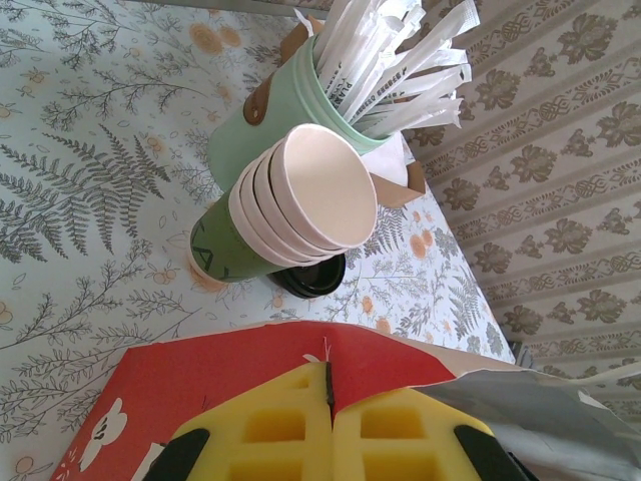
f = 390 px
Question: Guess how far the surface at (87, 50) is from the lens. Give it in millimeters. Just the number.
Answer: 335

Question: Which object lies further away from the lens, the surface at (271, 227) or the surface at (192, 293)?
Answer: surface at (192, 293)

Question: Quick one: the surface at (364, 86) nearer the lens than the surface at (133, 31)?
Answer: yep

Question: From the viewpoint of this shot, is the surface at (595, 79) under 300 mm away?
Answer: nope

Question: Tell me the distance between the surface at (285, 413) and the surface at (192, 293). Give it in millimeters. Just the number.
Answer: 284

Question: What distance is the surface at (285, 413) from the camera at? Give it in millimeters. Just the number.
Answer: 71

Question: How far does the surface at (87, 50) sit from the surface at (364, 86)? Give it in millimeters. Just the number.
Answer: 250

